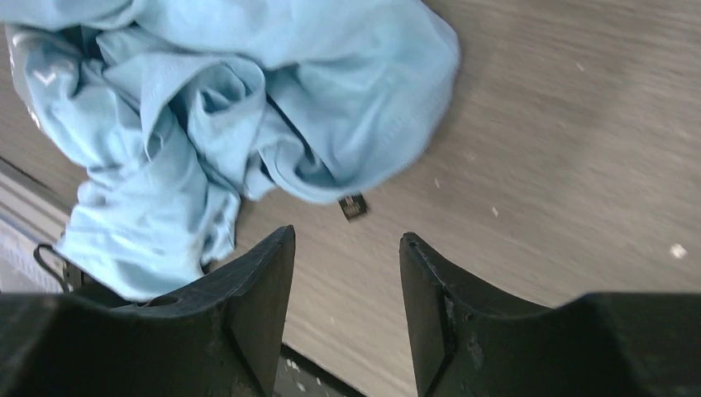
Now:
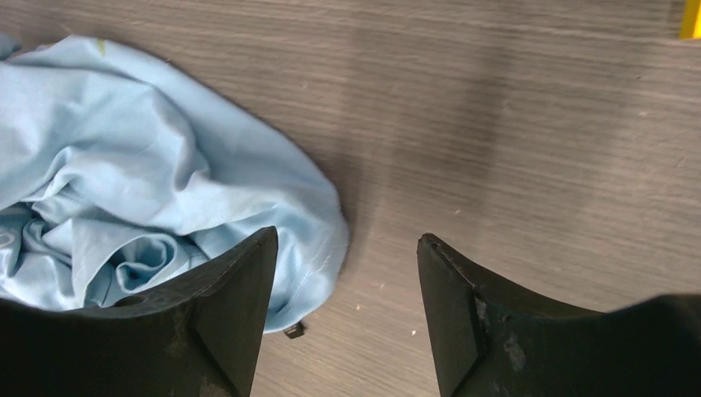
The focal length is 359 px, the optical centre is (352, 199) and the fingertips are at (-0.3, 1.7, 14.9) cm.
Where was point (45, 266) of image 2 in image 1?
[106, 99]
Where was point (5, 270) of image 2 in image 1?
[63, 93]
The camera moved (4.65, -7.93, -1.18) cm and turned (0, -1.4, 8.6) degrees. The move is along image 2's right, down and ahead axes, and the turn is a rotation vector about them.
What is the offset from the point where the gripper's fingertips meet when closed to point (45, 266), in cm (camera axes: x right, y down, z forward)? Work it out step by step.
Same point in image 1: (106, 99)
Lens distortion: small
Corrected for the turn = (106, 99) rotated by (0, 1.4, -8.6) degrees = (107, 137)
Shift in y = 137 - 266 = -129 px
Pixels from centre = 137 - 199 = -62 px
Depth = (focal length * move down - pixels from centre * move ahead) / shift = (359 * (-7.93) - (-62) * (-1.18)) / (-129) = (-2846.87 - 73.16) / (-129) = -2920.03 / (-129) = 22.6 cm
Right of the camera ≈ -19.6 cm
Down from the camera ≈ 4.3 cm
From the fingertips = (right, down, depth) - fingertips = (-19.6, 4.3, 22.6) - (-0.3, 1.7, 14.9) = (-19.3, 2.6, 7.7) cm
Between the fingers? no
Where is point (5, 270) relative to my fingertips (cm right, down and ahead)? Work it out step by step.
Same point in image 1: (63, 93)
Lens distortion: small
Corrected for the turn = (63, 93) rotated by (0, 1.4, -8.6) degrees = (65, 138)
Shift in y = 138 - 270 = -132 px
Pixels from centre = 138 - 199 = -61 px
Depth = (focal length * move down - pixels from centre * move ahead) / shift = (359 * (-7.93) - (-61) * (-1.18)) / (-132) = (-2846.87 - 71.98) / (-132) = -2918.85 / (-132) = 22.1 cm
Right of the camera ≈ -21.6 cm
Down from the camera ≈ 4.4 cm
From the fingertips = (right, down, depth) - fingertips = (-21.6, 4.4, 22.1) - (-0.3, 1.7, 14.9) = (-21.3, 2.7, 7.2) cm
Between the fingers? no
